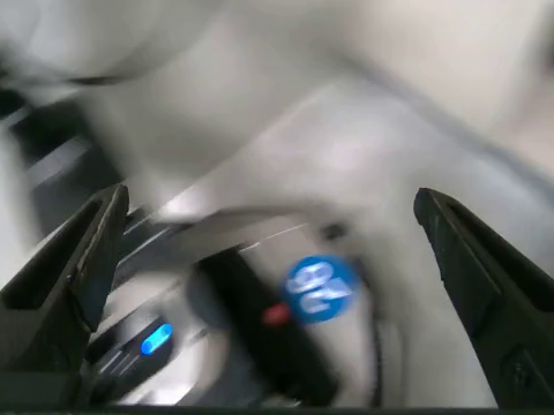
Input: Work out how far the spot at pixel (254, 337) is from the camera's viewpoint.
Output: 21.4 inches.
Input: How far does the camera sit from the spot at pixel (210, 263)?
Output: 23.6 inches.
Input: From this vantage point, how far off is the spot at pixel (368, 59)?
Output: 23.0 inches.
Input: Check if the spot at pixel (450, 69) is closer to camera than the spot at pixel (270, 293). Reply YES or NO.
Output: YES.
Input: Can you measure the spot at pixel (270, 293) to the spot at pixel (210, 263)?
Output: 4.3 inches.
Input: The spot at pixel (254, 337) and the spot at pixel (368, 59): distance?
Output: 17.9 inches.
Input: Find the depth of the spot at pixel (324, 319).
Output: 22.5 inches.
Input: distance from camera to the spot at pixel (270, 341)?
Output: 21.3 inches.
